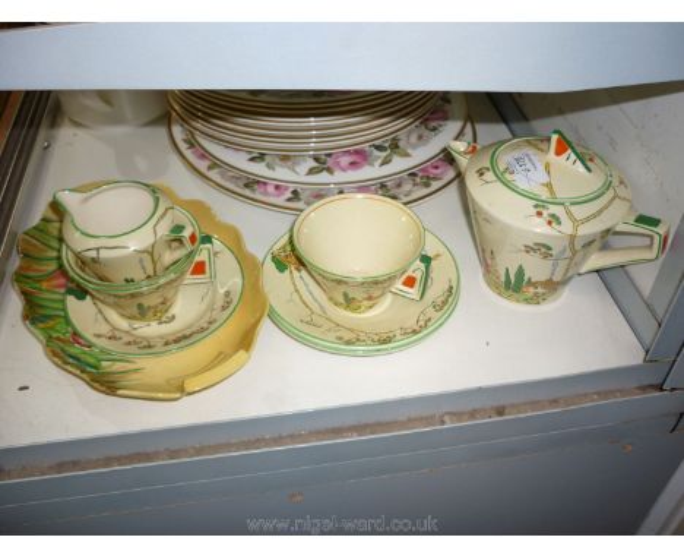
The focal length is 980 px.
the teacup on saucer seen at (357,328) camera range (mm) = 799
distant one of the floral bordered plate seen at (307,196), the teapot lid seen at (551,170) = floral bordered plate
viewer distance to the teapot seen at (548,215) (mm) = 736
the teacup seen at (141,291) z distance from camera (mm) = 755
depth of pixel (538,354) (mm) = 791
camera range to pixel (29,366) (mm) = 777
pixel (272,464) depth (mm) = 780
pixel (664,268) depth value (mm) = 755
